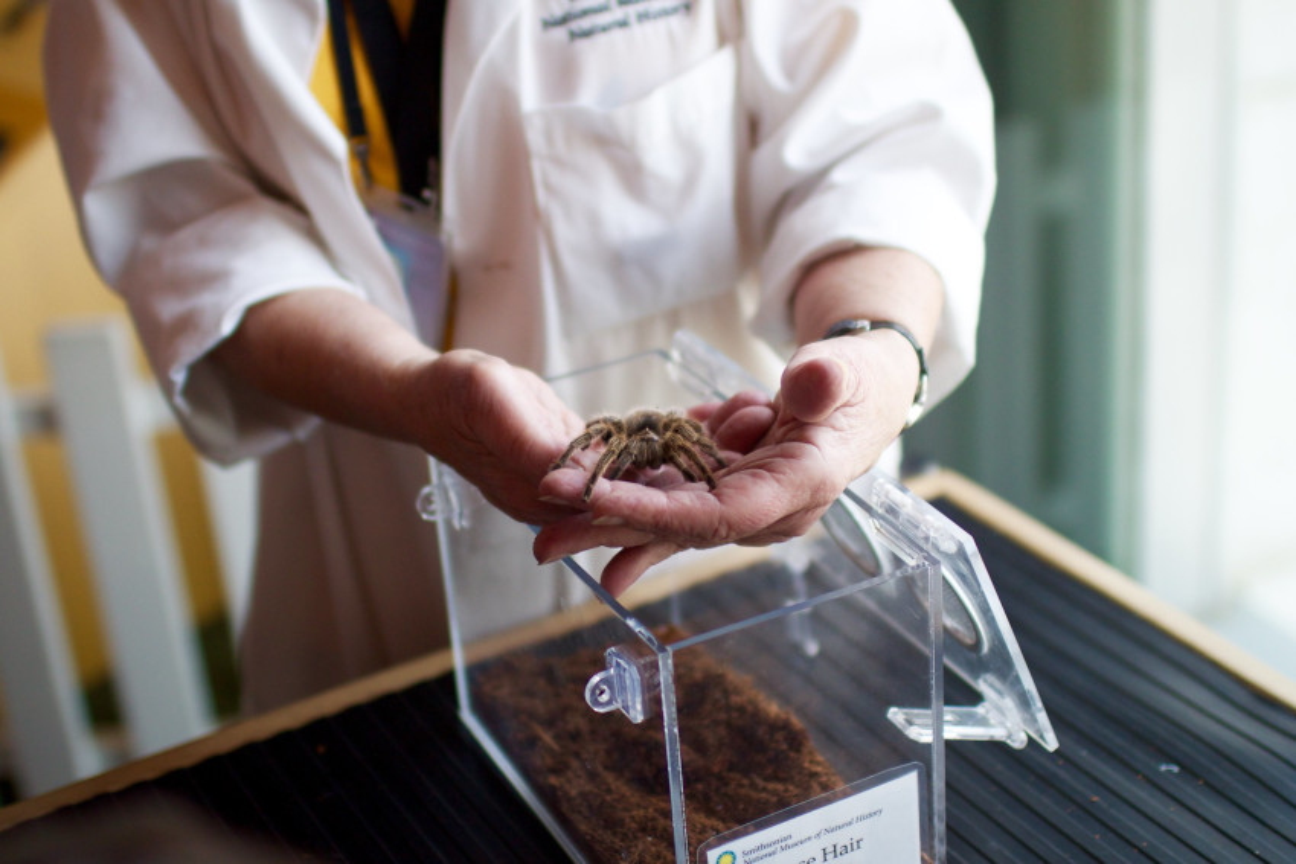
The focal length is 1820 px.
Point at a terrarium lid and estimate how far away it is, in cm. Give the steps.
Position in the image: (915, 541)
Opposite edges: (686, 331), (1055, 745)
Size in pixels = √((1055 - 686)² + (745 - 331)²) = 555 px
True size ≈ 23.5 cm
Distance = focal length × true size / size in pixels = 1820 × 23.5 / 555 = 77.1 cm
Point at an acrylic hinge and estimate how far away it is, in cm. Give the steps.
Position in the image: (959, 724)
Opposite edges: (886, 718), (1025, 730)
Size in pixels = √((1025 - 886)² + (730 - 718)²) = 140 px
True size ≈ 6.0 cm
Distance = focal length × true size / size in pixels = 1820 × 6.0 / 140 = 78.0 cm
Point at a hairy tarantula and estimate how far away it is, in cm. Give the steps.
Position in the image: (645, 445)
Opposite edges: (567, 447), (714, 445)
Size in pixels = √((714 - 567)² + (447 - 445)²) = 147 px
True size ≈ 6.3 cm
Distance = focal length × true size / size in pixels = 1820 × 6.3 / 147 = 78.0 cm
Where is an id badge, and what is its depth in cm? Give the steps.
Position in the image: (417, 258)
Opposite edges: (389, 189), (445, 346)
Size in pixels = √((445 - 389)² + (346 - 189)²) = 167 px
True size ≈ 9.0 cm
Distance = focal length × true size / size in pixels = 1820 × 9.0 / 167 = 98.1 cm
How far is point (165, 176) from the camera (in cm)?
95.0
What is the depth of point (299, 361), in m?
0.897
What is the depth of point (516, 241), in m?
0.961
